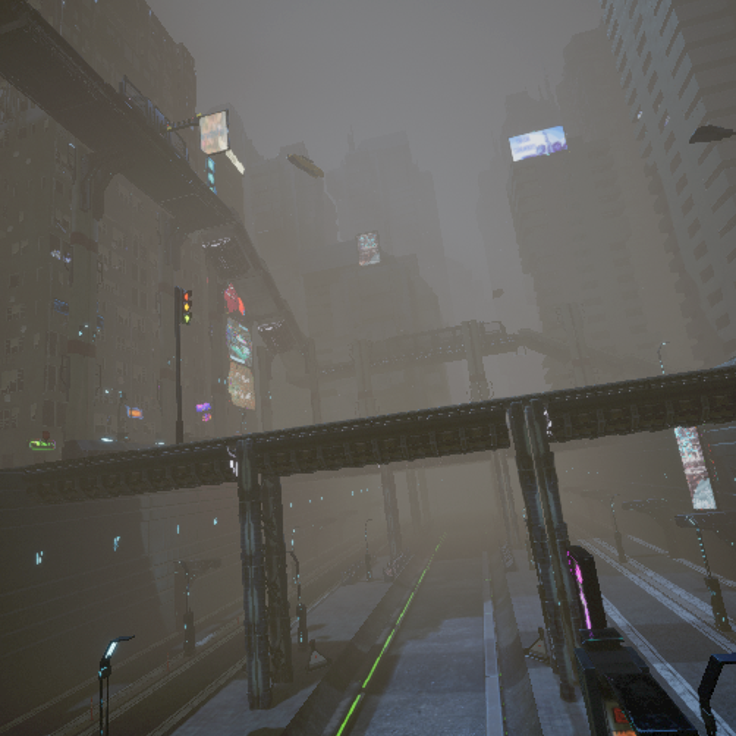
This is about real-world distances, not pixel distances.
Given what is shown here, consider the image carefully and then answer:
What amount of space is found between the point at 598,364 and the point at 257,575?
60.0m

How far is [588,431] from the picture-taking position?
19932mm

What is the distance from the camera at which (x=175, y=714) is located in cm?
2132

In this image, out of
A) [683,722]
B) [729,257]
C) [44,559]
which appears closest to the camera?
[683,722]

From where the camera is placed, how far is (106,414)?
4691 centimetres

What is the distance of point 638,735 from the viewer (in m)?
9.52

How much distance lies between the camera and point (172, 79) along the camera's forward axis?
70.1 m

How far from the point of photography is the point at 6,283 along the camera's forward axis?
41.8 metres

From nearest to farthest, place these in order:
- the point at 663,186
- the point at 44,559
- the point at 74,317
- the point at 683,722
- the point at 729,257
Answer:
the point at 683,722 < the point at 44,559 < the point at 74,317 < the point at 729,257 < the point at 663,186

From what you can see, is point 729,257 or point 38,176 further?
point 729,257

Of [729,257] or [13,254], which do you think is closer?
[13,254]

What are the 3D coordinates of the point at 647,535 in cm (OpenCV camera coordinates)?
(2855, 1717, 4708)

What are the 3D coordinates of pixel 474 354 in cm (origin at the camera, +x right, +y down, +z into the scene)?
(1544, -196, 6769)

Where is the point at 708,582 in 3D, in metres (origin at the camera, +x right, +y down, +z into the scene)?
(17.46, 11.01, 23.50)

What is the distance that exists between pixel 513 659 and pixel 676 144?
61828 millimetres

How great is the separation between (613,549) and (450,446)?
116ft

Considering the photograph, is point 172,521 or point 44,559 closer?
point 44,559

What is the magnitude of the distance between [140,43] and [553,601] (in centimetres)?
8076

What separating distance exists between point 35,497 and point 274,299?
130ft

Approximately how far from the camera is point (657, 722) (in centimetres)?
961

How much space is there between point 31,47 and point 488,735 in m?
44.5

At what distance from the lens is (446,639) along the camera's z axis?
1166 inches

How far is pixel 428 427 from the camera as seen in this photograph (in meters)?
21.1
